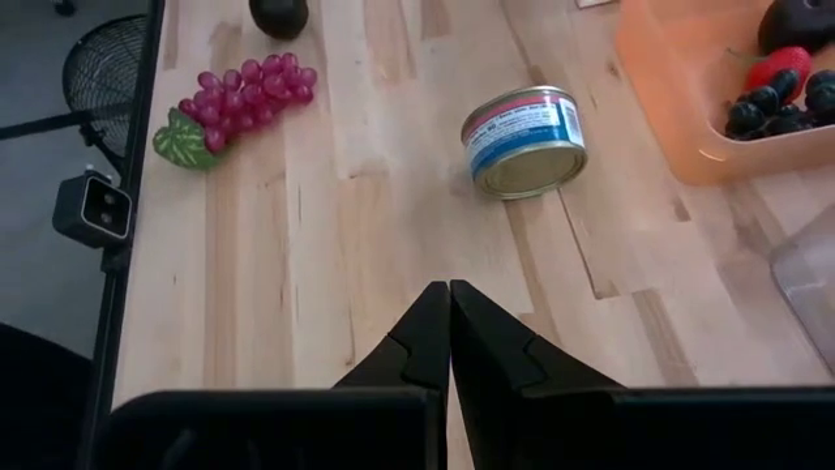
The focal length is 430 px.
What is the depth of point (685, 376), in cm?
27.3
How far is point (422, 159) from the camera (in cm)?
36.6
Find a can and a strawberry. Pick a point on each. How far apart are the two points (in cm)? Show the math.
Can: at (523, 141), depth ≈ 27.0 cm
Strawberry: at (789, 58), depth ≈ 31.8 cm
Difference in the image plane ≈ 22.7 cm
Depth difference = 31.8 - 27.0 = 4.8 cm
Straight-line distance = sqrt(difference in the image plane^2 + depth difference^2) = sqrt(22.7^2 + 4.8^2) = 23.2 cm
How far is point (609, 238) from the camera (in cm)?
31.7
